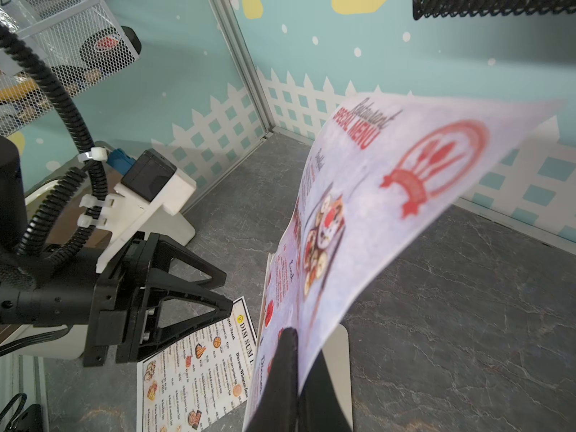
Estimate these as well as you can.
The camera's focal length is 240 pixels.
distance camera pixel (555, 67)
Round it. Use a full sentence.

Looking through the camera, pixel (555, 67) is about 25 cm away.

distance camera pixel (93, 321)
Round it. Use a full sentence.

Looking through the camera, pixel (93, 321) is about 17 cm away.

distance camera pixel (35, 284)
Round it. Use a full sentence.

Looking through the camera, pixel (35, 284) is about 17 cm away.

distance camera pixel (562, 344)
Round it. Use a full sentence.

Looking through the camera, pixel (562, 344) is about 28 cm away.

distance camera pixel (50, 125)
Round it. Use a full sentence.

Looking through the camera, pixel (50, 125) is about 46 cm away.

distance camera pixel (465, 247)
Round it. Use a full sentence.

Looking through the camera, pixel (465, 247) is about 38 cm away.

